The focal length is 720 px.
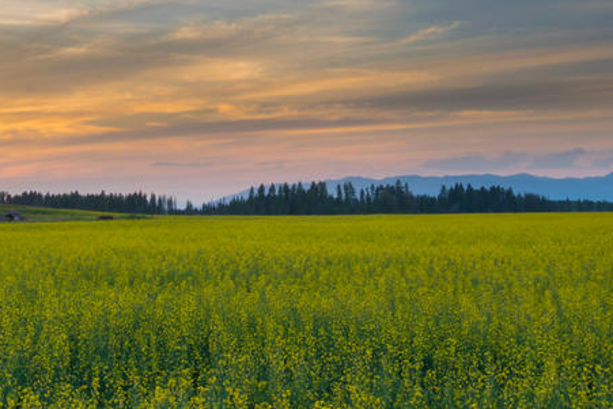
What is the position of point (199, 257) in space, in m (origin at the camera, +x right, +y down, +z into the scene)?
(-3.46, 1.64, 22.94)

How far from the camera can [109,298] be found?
47.6 ft

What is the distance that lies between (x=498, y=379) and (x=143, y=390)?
491 cm

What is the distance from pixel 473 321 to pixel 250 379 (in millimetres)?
4670

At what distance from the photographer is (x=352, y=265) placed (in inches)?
839

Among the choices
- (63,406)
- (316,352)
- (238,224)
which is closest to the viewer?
(63,406)

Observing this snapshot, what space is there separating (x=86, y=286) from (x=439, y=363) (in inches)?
365

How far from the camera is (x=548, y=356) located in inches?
428

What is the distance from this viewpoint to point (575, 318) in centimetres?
1333

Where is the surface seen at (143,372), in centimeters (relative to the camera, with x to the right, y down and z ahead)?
(-242, 243, 1071)

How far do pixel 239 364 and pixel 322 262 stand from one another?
37.7 feet

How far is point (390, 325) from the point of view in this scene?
1238cm

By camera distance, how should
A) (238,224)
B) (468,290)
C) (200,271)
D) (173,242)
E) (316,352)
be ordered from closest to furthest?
(316,352)
(468,290)
(200,271)
(173,242)
(238,224)

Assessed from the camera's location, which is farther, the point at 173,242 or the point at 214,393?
the point at 173,242

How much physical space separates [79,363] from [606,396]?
696cm

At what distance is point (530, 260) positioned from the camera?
74.2 ft

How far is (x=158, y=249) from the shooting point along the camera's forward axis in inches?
1036

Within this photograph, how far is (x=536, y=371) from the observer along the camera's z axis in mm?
10983

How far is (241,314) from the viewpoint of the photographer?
43.3 feet

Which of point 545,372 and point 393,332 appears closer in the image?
point 545,372

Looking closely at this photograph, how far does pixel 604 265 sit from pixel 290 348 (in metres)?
13.0

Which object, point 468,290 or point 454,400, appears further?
point 468,290

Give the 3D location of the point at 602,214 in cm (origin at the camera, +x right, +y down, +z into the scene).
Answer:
(2875, 51, 7678)
